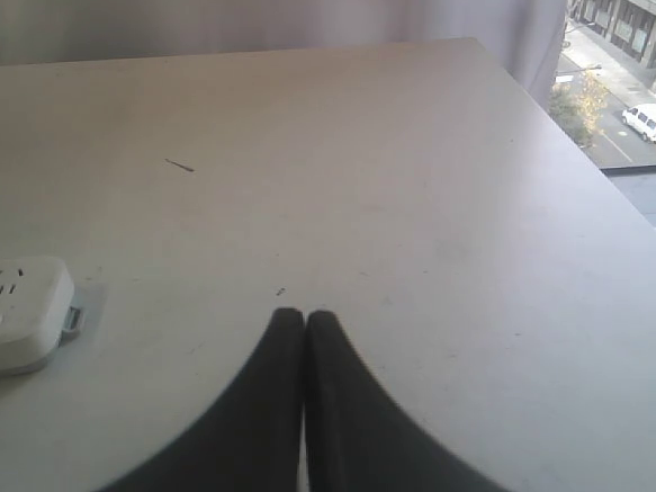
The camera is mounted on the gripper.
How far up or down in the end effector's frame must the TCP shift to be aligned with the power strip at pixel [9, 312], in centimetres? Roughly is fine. Down by 9 cm.
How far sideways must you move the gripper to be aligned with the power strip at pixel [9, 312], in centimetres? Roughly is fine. Left by 16 cm.
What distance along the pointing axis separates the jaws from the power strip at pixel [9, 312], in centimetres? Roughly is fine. 16 cm.
